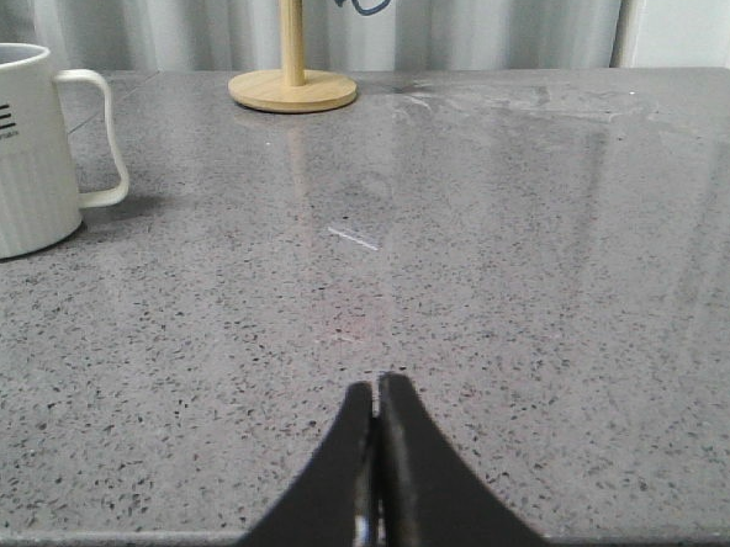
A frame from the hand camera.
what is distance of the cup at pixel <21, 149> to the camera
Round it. 30 cm.
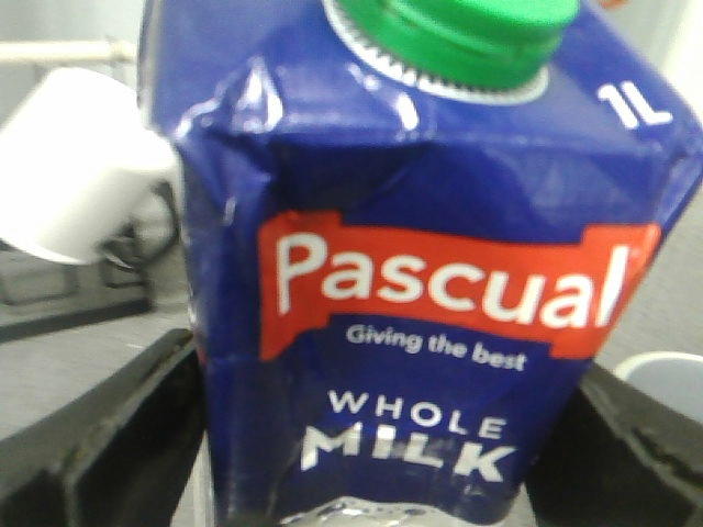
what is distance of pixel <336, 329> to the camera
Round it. 7 cm.
